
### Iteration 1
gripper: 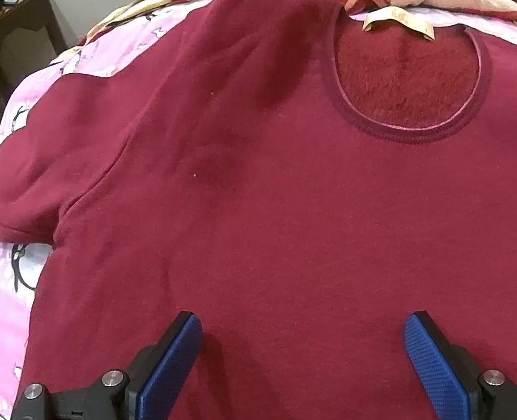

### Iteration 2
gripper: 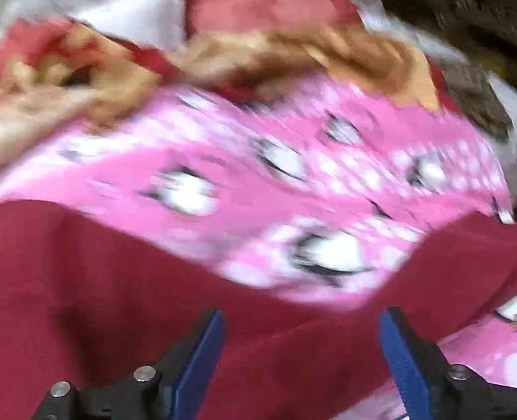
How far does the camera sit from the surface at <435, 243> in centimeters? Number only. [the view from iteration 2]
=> 17.6

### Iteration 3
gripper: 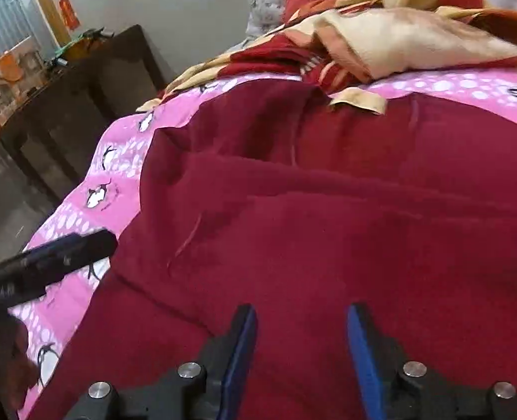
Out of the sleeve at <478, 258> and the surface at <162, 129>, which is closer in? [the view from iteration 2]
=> sleeve at <478, 258>
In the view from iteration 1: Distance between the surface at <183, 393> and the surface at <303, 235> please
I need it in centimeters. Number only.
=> 8.4
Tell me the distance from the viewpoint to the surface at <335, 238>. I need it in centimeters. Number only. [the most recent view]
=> 17.5
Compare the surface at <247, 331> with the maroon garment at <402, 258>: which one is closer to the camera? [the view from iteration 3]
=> surface at <247, 331>
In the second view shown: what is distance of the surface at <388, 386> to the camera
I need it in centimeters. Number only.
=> 14.6
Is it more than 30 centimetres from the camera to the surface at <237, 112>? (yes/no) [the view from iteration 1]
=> No
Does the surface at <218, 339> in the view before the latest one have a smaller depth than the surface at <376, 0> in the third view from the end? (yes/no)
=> Yes
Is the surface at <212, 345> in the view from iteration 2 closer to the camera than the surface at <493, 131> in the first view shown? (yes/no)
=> Yes
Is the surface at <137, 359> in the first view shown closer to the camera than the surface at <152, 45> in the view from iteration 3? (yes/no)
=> Yes
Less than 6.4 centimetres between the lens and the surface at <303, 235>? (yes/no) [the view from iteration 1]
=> No
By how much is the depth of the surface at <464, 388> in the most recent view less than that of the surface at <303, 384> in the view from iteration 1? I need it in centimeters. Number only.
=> 4.3
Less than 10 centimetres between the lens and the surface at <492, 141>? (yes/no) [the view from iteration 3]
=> No
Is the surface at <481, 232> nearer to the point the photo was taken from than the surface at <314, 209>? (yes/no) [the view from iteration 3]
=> Yes
